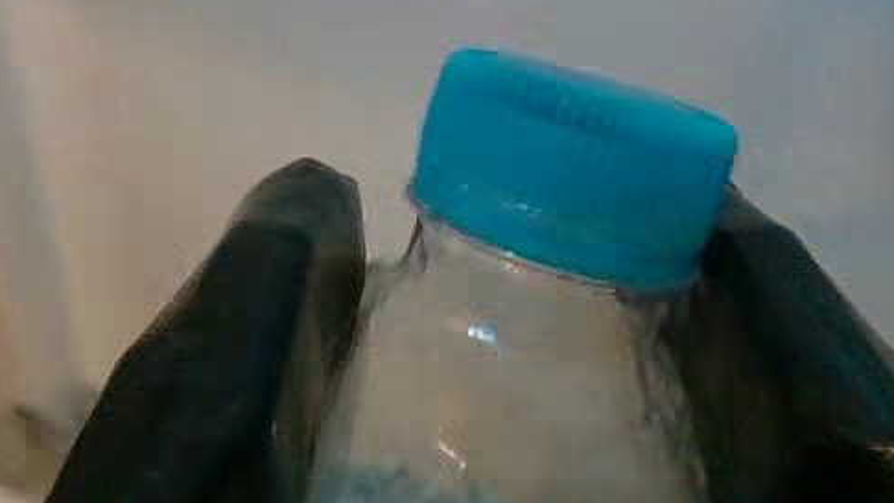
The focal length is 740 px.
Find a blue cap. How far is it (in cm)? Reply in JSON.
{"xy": [576, 172], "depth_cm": 7.1}
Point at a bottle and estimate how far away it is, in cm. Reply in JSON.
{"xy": [526, 398], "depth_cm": 7.5}
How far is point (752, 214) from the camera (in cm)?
7.9
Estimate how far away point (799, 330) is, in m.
0.064
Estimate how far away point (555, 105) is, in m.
0.072
